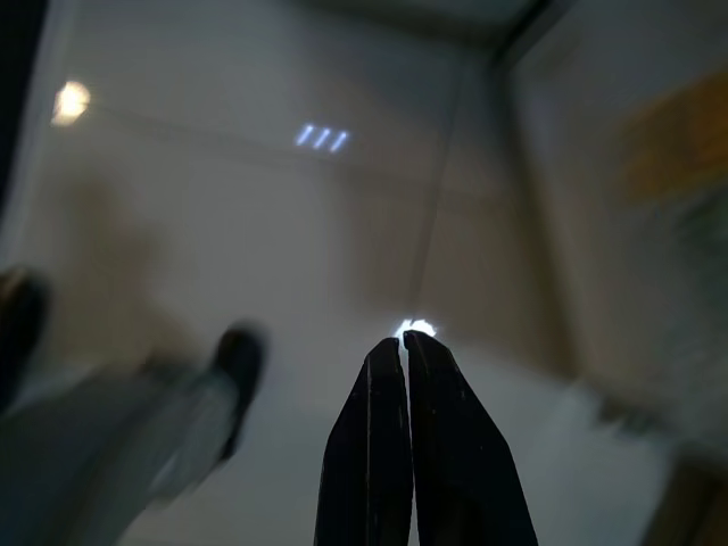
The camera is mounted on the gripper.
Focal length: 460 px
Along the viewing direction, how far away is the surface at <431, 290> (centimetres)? About 66.1 centimetres
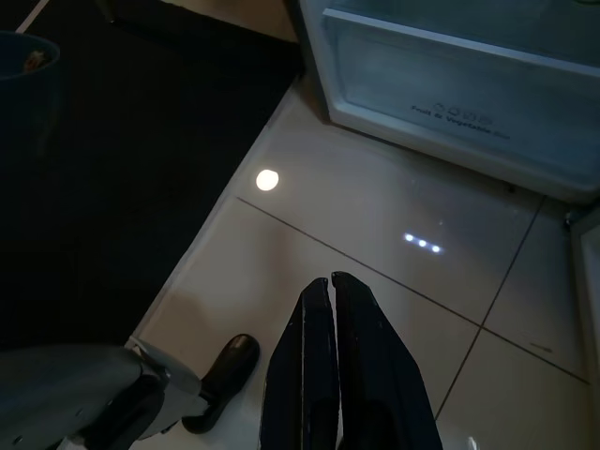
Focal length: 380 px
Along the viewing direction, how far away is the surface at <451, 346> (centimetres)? About 63.7 centimetres
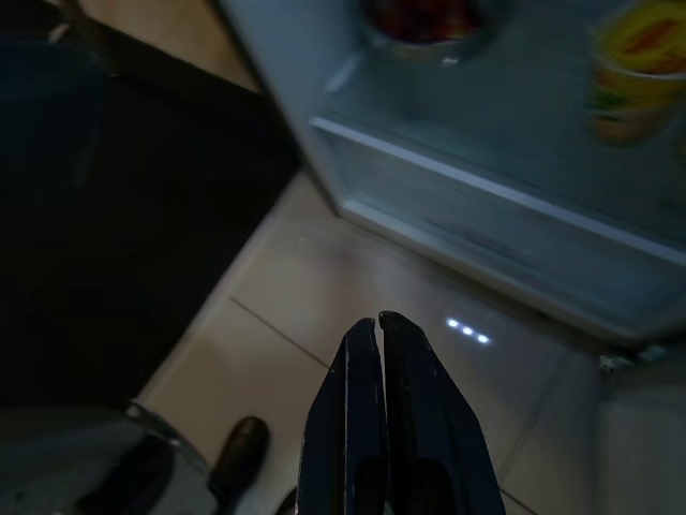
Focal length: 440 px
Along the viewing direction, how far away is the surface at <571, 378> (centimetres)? About 62.8 centimetres
